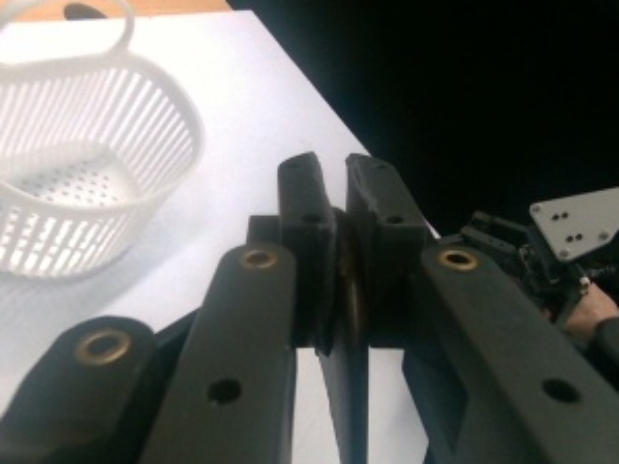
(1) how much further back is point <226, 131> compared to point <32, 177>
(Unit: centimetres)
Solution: 16.1 centimeters.
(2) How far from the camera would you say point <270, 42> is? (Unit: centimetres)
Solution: 61.0 centimeters.
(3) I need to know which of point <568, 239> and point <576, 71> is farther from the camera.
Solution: Point <576, 71>.
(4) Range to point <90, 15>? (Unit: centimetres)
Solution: 44.3 centimeters.
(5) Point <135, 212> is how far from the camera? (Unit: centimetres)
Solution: 23.6 centimeters.
